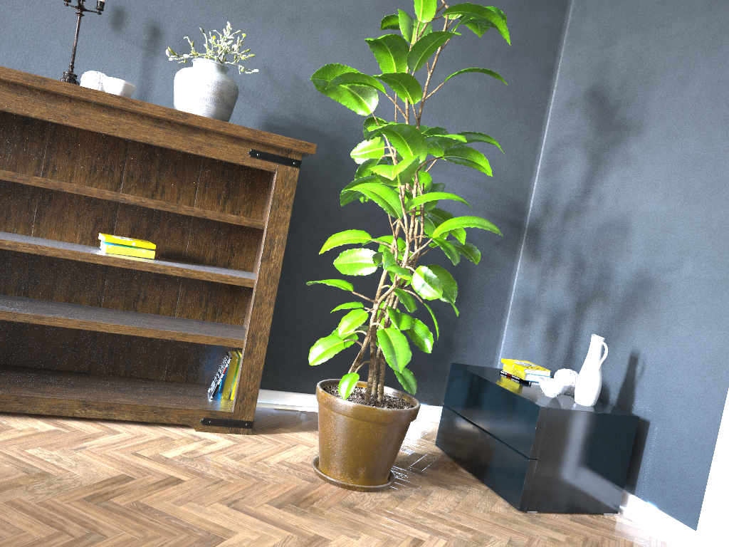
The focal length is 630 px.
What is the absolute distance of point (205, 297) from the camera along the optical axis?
2.76 metres

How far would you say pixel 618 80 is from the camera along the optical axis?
2.86m

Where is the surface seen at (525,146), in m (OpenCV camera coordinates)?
(0.84, -0.71, 3.28)

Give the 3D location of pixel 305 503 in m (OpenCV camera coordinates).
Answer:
(-0.19, 0.69, 1.97)

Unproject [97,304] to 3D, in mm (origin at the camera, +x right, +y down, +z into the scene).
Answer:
(-1104, 86, 2607)

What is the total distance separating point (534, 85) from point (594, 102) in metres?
0.38

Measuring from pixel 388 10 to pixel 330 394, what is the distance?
1.81 m

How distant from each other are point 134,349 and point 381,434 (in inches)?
47.1

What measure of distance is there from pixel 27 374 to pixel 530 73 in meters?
2.71

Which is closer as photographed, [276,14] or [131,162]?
[131,162]

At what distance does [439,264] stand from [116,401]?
5.39 feet

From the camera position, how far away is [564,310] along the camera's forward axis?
2957 millimetres

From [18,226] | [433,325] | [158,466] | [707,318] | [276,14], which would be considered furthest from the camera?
[433,325]

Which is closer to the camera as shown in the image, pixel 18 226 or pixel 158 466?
pixel 158 466

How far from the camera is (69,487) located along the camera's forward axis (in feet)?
5.82

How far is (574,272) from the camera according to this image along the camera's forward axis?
2935 mm

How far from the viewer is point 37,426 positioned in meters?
2.18

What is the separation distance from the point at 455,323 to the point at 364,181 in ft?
4.05

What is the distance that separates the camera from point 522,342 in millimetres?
3215

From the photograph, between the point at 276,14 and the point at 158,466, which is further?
the point at 276,14

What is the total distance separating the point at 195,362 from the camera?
2.78 meters

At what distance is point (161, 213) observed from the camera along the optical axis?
2.65 m

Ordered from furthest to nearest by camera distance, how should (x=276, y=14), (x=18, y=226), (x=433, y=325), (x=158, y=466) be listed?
1. (x=433, y=325)
2. (x=276, y=14)
3. (x=18, y=226)
4. (x=158, y=466)
